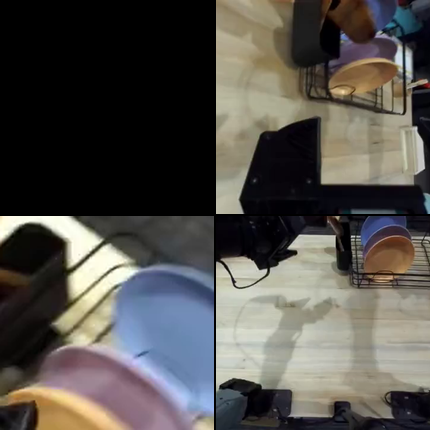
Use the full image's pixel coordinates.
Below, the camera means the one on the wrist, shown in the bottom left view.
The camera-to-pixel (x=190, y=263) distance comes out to 1.761 m.
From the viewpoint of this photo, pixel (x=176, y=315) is 0.508 m away.
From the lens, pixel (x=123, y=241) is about 1.790 m away.
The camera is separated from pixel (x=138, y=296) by 0.529 m.
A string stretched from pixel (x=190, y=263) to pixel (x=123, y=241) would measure 0.249 m.
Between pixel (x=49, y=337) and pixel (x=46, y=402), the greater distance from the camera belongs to pixel (x=49, y=337).
